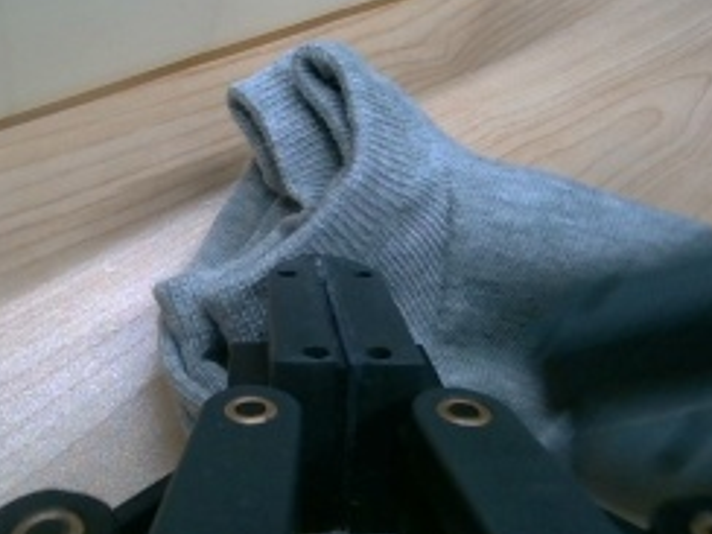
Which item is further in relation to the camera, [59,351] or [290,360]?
[59,351]

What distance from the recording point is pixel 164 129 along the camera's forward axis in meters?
0.15

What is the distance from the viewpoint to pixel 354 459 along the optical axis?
0.07m

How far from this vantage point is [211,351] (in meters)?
0.10

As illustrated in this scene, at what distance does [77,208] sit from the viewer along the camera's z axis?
13.1cm

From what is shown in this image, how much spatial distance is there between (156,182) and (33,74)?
0.115 feet

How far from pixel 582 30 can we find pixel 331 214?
0.20 m

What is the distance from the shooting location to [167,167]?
0.15 meters

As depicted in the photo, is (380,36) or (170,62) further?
(380,36)

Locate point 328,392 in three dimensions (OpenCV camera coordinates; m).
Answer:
(-0.003, 0.014, 0.072)

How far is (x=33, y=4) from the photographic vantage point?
0.12 m

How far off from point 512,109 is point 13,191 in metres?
0.15

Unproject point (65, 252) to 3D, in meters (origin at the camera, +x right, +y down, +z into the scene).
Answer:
(-0.060, -0.003, 0.123)

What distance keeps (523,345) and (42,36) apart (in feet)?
0.37

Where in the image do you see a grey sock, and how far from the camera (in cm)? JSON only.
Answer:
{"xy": [456, 234], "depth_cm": 10.9}

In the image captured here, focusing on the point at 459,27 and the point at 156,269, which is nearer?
the point at 156,269

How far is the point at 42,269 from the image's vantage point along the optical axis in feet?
0.39

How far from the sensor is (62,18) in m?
0.12
